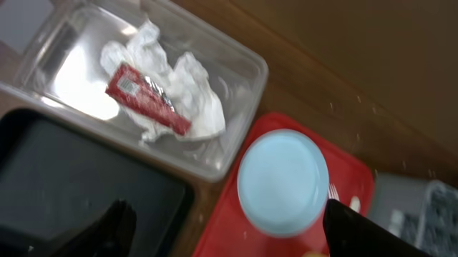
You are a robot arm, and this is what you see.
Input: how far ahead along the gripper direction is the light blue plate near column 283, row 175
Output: Approx. 11.1 in
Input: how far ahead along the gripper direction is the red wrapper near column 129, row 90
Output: Approx. 10.0 in
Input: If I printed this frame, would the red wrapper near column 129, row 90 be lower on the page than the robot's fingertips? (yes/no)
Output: No
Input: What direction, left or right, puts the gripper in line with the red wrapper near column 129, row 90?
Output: Left
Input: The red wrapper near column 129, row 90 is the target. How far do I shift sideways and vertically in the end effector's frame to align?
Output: Left by 5.7 in, then down by 1.0 in
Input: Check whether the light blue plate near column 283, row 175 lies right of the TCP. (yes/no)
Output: Yes
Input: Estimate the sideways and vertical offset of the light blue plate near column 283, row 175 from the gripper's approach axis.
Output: Right by 4.0 in, then down by 7.8 in
